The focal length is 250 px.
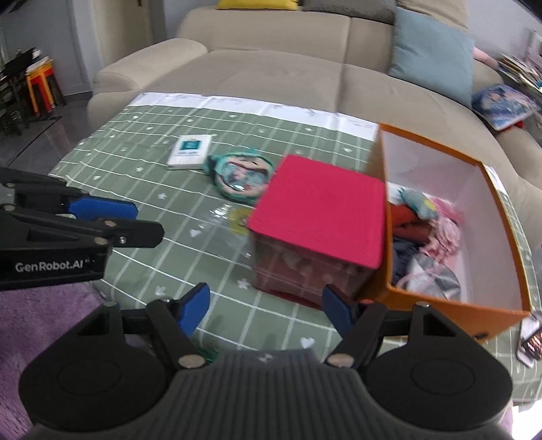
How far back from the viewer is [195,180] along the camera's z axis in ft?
1.366

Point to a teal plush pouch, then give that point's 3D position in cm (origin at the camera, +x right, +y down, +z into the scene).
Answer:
(241, 173), at (-4.3, -8.8, 39.6)

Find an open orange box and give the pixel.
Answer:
(440, 305)

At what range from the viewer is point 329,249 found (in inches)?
7.88

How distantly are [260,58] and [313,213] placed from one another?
0.997 m

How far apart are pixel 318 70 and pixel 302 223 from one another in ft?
2.858

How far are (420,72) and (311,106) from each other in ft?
2.140

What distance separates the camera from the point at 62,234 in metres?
0.089

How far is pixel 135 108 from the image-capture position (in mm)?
621

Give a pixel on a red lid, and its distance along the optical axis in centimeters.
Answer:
[318, 217], 22.0 centimeters

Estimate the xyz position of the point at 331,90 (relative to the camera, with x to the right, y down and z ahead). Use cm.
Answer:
(20.4, -44.6, 71.6)

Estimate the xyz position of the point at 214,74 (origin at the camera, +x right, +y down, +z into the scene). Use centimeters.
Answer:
(-19.4, -55.8, 78.2)

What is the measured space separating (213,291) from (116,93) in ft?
3.128

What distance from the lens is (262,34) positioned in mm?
1007

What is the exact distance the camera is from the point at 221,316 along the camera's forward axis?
27.8 centimetres

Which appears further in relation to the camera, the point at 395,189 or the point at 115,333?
the point at 395,189

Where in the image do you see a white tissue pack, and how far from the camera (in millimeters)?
[190,151], 441 millimeters

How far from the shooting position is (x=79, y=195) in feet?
0.461

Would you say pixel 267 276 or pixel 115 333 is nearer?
pixel 115 333

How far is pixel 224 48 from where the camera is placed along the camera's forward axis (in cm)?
108.8

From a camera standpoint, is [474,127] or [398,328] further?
[474,127]
